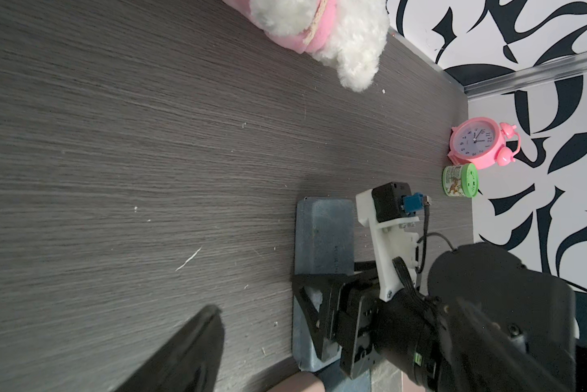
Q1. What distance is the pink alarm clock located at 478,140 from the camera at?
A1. 59.5 cm

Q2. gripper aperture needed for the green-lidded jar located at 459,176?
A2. 7.4 cm

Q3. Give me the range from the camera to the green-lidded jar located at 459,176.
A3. 57.2 cm

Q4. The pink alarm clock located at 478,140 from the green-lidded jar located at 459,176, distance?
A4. 9.1 cm

